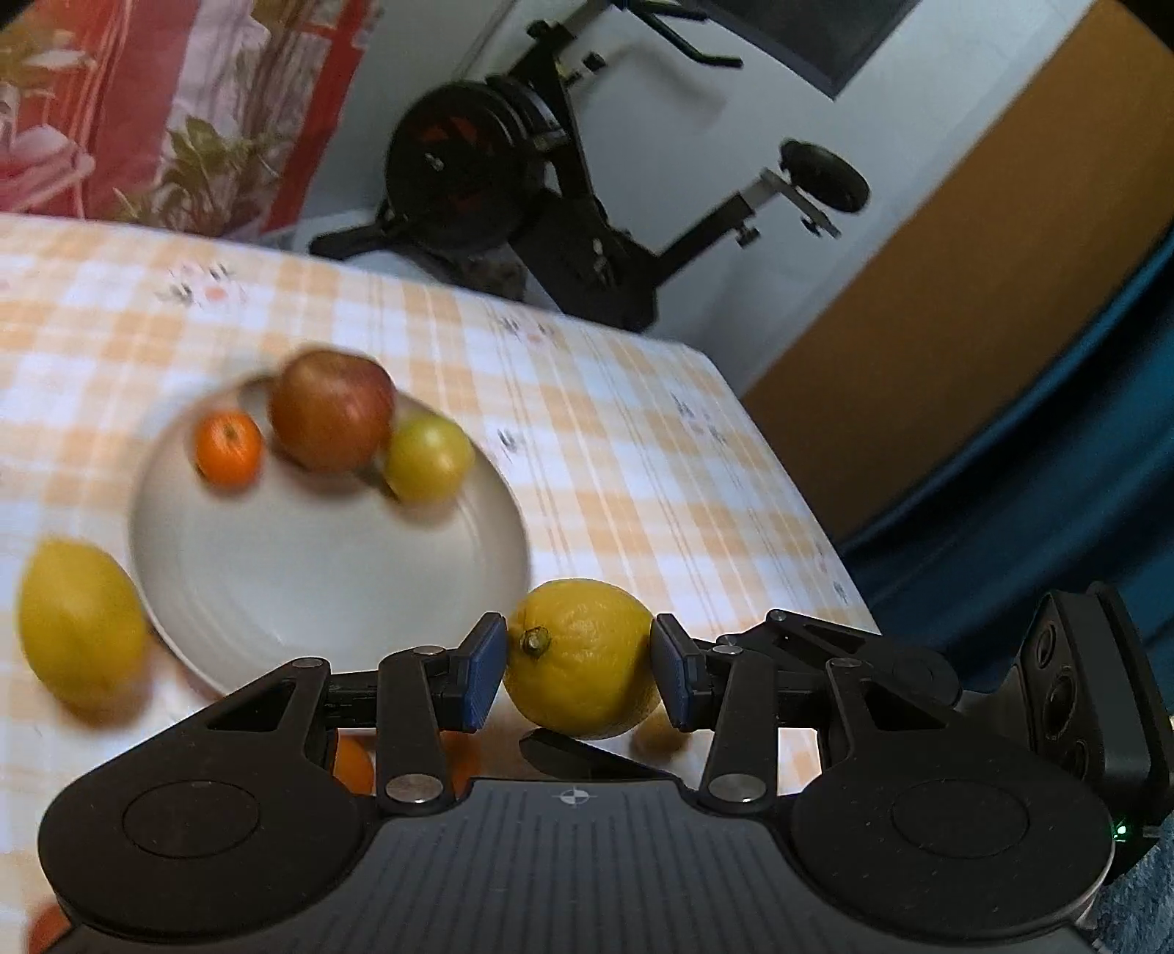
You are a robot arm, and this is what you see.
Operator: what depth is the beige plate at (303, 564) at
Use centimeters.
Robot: 23.1 cm
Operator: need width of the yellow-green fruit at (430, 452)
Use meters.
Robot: 0.045 m
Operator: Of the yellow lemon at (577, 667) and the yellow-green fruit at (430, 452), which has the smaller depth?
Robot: the yellow lemon
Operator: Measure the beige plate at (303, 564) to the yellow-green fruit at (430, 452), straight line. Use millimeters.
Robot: 82 mm
